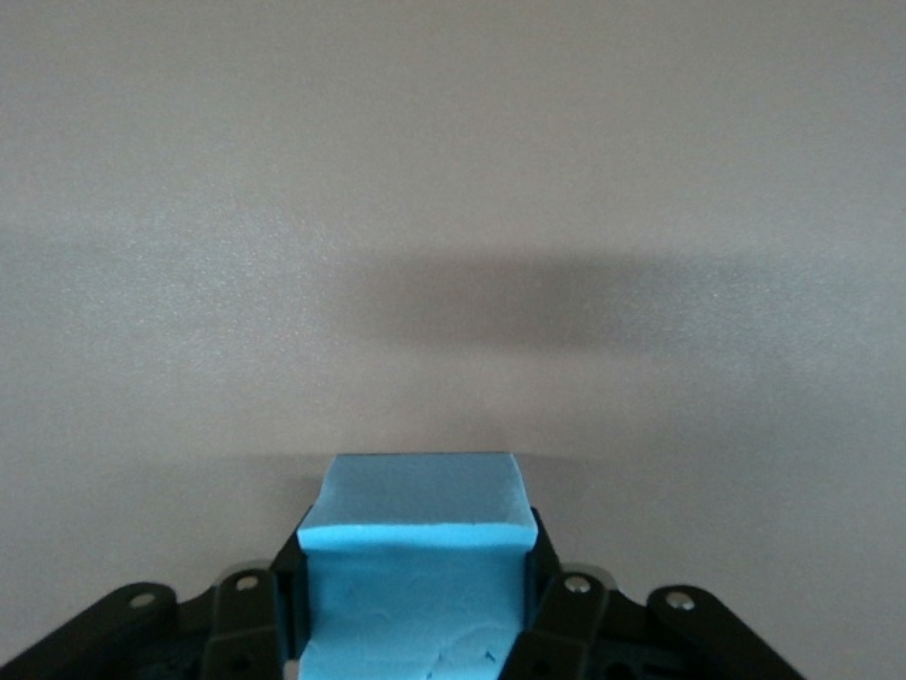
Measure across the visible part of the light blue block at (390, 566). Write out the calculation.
True size ~ 5.2 cm
Endpoints: (309, 566), (524, 566)
Apparent size = 524 - 309 = 215 px
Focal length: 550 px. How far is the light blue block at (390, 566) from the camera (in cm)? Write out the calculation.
Depth = focal length * true size / apparent size = 550 * 5.2 / 215 = 13.3 cm
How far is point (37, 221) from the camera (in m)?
0.173
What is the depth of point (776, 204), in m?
0.182
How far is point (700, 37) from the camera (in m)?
0.176
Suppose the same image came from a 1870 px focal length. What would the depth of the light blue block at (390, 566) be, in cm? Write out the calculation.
Depth = focal length * true size / apparent size = 1870 * 5.2 / 215 = 45.2 cm
